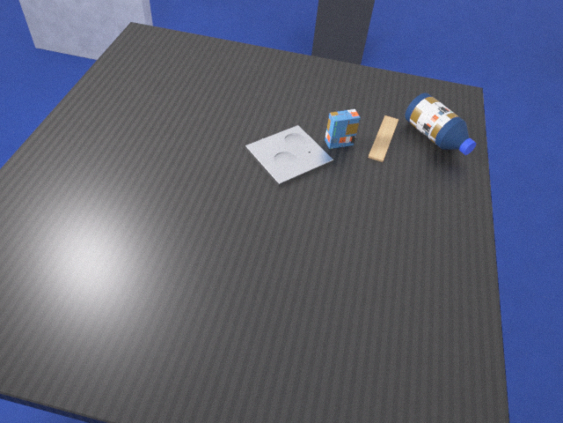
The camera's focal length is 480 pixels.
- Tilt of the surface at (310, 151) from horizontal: 0°
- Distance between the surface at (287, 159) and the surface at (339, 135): 11.5 centimetres
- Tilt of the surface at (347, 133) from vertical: 0°
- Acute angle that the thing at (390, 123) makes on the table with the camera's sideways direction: 69°
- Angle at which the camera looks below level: 49°
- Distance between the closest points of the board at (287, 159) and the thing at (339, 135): 1.9 centimetres
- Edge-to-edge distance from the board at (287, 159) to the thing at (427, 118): 20.2 centimetres
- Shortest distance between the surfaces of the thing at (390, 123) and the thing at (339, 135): 3.6 centimetres
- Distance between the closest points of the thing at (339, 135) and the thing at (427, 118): 12.7 centimetres
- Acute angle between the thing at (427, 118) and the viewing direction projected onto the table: 38°
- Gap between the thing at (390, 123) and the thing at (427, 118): 1.6 centimetres
